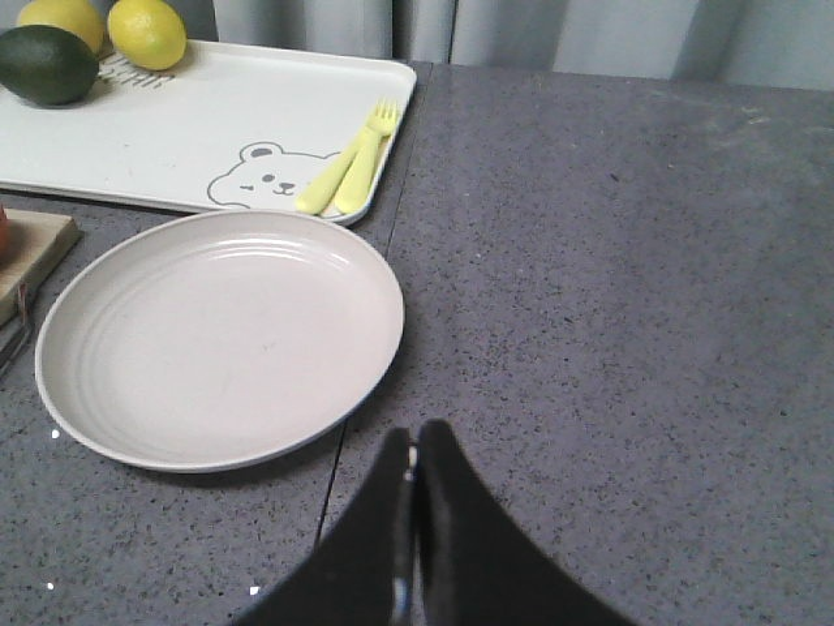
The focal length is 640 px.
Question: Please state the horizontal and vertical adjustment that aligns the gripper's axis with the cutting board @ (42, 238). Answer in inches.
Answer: left by 9.9, down by 1.7

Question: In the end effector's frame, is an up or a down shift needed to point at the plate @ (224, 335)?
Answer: down

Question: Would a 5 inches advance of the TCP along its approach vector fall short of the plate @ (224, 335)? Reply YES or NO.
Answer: YES

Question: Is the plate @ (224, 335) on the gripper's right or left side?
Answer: left

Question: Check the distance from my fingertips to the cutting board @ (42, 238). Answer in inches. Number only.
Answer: 16.3

